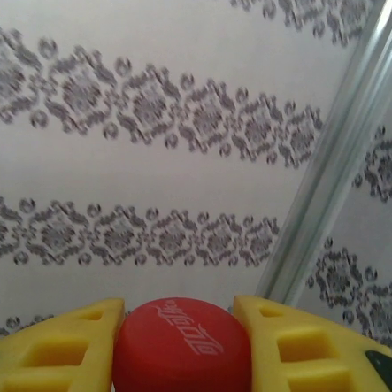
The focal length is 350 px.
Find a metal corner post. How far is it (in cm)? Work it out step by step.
Location: (348, 136)
Edges: (327, 122), (369, 139)
Size in the image = √((369 - 327)² + (139 - 122)²) = 45 px
Real size ≈ 4.5 cm
Distance = focal length · real size / size in the image = 350 · 4.5 / 45 = 35.0 cm
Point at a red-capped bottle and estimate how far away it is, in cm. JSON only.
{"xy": [181, 352], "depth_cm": 7.5}
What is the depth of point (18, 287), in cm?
33.8
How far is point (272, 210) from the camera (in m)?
0.411
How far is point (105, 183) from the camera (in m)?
0.326
